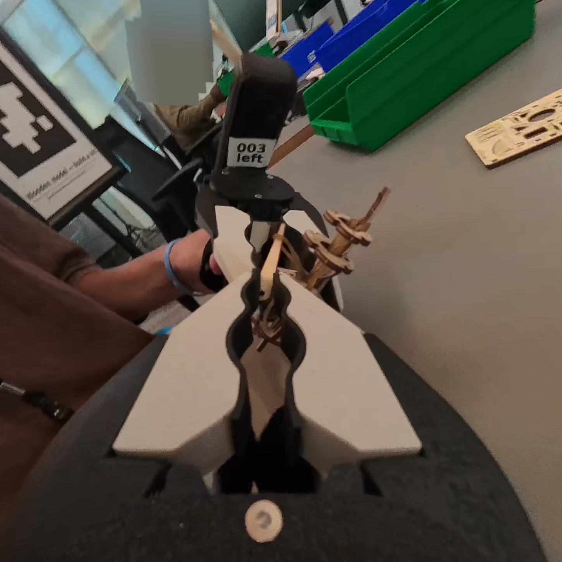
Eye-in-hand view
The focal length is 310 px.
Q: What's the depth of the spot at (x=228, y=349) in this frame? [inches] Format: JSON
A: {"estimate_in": 3}
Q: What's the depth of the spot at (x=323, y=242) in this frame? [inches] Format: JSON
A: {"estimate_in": 7}
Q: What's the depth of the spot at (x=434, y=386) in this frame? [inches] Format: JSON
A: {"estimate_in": 8}
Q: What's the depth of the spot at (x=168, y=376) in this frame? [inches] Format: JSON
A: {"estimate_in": 3}
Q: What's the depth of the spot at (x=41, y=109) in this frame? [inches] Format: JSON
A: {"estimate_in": 22}
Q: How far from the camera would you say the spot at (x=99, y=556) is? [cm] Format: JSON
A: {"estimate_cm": 4}
